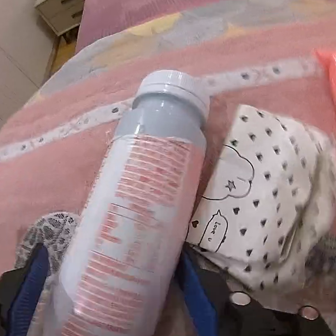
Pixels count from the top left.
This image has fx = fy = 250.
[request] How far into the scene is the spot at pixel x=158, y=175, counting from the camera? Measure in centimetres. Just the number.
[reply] 10.1
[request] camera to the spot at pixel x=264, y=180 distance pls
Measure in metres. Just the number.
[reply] 0.116
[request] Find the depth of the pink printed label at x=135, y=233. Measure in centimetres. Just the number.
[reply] 9.1
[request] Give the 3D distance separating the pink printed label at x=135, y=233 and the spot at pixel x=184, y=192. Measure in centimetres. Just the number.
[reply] 2.7
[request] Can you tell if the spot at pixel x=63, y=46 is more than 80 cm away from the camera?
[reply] yes
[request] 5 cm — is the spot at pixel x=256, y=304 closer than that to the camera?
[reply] no
